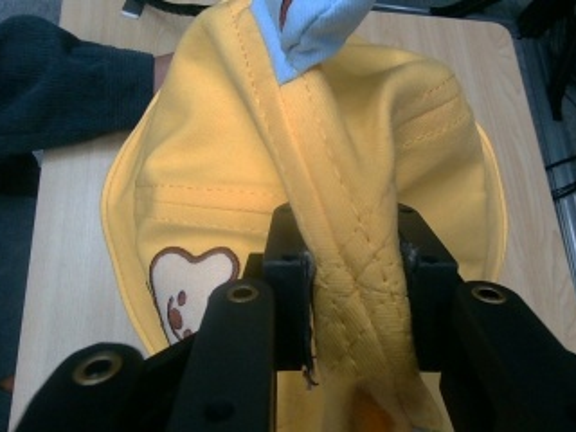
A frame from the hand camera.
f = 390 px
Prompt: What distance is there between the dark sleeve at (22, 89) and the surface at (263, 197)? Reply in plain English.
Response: About 14.0 inches apart.

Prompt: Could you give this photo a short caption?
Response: A black gripper grasps the strap of a yellow fabric item on a light wooden table.

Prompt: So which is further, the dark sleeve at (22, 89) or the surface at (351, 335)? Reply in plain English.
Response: Farther: the dark sleeve at (22, 89)

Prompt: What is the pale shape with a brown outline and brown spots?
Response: An embroidered patch

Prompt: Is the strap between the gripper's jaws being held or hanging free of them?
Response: Held between the jaws

